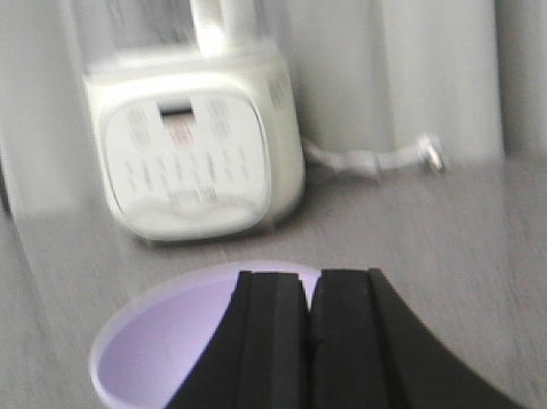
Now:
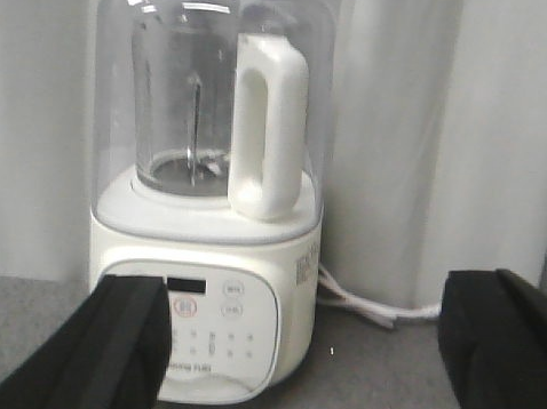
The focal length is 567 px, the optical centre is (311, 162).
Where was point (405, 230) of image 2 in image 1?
[372, 86]
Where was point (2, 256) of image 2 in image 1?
[22, 194]
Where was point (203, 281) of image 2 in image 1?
[190, 107]
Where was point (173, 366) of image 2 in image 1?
[182, 193]
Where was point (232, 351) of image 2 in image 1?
[230, 170]
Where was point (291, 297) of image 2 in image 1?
[270, 117]
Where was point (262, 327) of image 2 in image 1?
[250, 139]
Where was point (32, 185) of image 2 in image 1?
[35, 119]
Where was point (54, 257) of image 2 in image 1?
[68, 185]
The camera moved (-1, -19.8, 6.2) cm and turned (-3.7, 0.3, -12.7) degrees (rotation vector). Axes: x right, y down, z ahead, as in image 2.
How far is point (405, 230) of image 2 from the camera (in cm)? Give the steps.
In image 1: (372, 86)
Lens distortion: small
Without the rotation = (372, 86) rotated by (3.7, -0.3, 12.7) degrees = (389, 64)
Parallax in y = 64 - 230 = -166 px
Pixels from centre = 64 - 162 = -98 px
Depth = (focal length * move down - pixels from centre * move ahead) / parallax = (567 * (-19.8) - (-98) * 6.2) / (-166) = (-11226.6 - (-607.6)) / (-166) = -10619 / (-166) = 64.0 cm
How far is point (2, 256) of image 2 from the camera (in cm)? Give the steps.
In image 1: (22, 194)
Lens distortion: small
Without the rotation = (22, 194) rotated by (3.7, -0.3, 12.7) degrees = (22, 93)
Parallax in y = 93 - 256 = -163 px
Pixels from centre = 93 - 162 = -69 px
Depth = (focal length * move down - pixels from centre * move ahead) / parallax = (567 * (-19.8) - (-69) * 6.2) / (-163) = (-11226.6 - (-427.8)) / (-163) = -10798.8 / (-163) = 66.3 cm
